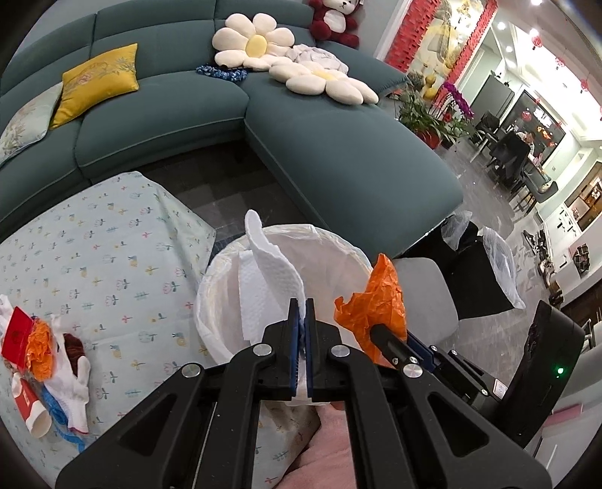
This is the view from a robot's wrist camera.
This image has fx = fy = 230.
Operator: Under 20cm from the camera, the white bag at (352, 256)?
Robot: No
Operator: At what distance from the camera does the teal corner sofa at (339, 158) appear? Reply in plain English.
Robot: From where the picture was taken, the teal corner sofa at (339, 158) is about 60.4cm away.
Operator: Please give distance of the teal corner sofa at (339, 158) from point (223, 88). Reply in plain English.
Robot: Taking depth into account, the teal corner sofa at (339, 158) and point (223, 88) are 57.6cm apart.
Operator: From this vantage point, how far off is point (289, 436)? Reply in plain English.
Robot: The camera's distance to point (289, 436) comes out to 21.8cm.
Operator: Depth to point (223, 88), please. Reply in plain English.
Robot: The estimated depth of point (223, 88) from the camera is 73.0cm.
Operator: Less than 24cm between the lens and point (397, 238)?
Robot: No
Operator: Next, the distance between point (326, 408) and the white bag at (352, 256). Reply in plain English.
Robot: The distance from point (326, 408) to the white bag at (352, 256) is 23.6cm.
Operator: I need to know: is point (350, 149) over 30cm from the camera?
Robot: Yes
